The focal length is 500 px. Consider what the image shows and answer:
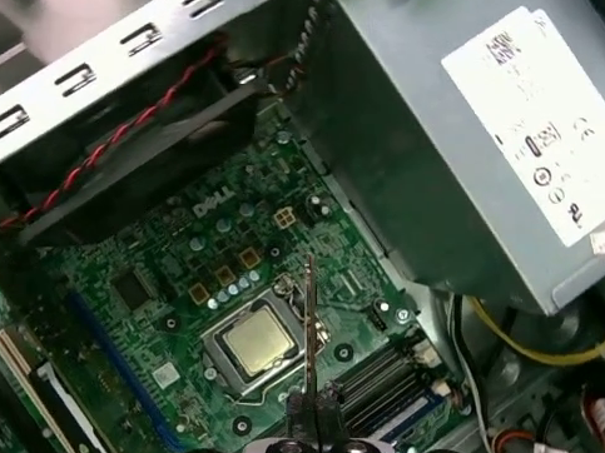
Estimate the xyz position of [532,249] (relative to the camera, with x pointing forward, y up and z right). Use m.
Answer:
(0.174, -0.008, 0.080)

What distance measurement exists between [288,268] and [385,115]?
0.454ft

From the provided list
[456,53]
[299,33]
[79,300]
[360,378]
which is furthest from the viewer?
[360,378]

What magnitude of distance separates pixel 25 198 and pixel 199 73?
68mm

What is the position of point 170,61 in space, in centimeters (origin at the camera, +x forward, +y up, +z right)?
(15.2, 5.1, -4.1)

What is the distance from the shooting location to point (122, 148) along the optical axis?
154mm

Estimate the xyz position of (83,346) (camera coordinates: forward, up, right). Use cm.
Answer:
(25.5, -6.3, -11.5)

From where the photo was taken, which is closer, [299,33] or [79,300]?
[299,33]

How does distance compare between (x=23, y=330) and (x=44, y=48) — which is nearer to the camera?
(x=23, y=330)

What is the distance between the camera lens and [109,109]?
15.4cm

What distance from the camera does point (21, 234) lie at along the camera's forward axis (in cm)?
15.1

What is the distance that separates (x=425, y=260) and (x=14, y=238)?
0.217 meters

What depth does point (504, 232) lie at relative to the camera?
0.173 meters

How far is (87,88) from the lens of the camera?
0.460ft

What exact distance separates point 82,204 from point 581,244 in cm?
16.9

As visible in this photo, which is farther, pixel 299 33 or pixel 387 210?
pixel 387 210

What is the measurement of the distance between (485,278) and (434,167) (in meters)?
0.055

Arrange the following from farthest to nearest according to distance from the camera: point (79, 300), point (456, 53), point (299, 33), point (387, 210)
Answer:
1. point (79, 300)
2. point (387, 210)
3. point (299, 33)
4. point (456, 53)

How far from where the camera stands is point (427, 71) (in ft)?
0.561

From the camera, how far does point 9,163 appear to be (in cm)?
14.9

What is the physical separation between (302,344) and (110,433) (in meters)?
0.118

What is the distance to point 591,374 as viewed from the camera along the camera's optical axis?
30.7cm

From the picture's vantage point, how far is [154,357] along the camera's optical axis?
11.55 inches
